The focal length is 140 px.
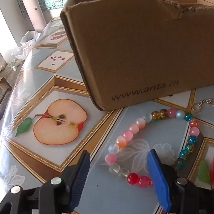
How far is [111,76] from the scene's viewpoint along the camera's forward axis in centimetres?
11.9

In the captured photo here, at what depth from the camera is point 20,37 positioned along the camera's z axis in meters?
1.407

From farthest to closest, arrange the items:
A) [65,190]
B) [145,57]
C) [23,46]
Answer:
[23,46], [145,57], [65,190]

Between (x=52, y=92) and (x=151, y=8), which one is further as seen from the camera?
(x=52, y=92)

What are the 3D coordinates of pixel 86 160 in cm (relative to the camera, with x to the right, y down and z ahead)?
(-1.6, 4.0, 10.3)

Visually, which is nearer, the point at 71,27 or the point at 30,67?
the point at 71,27

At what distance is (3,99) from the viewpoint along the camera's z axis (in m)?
1.020

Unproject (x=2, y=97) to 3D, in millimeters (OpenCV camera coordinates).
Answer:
(-871, -103, 944)

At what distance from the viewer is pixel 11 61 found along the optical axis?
142.9cm

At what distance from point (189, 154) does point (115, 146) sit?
72 mm

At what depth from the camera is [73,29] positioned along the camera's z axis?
0.080 meters

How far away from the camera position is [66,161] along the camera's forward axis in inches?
5.08

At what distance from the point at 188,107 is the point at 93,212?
148mm

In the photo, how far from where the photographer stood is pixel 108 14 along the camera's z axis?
76 millimetres

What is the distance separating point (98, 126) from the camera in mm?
149

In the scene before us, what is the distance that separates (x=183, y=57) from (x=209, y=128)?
3.20 inches

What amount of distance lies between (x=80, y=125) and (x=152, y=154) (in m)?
0.086

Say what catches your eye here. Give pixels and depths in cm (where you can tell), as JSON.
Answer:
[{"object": "multicoloured bead bracelet", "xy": [153, 142]}, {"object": "table", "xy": [43, 85], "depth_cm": 20.9}]
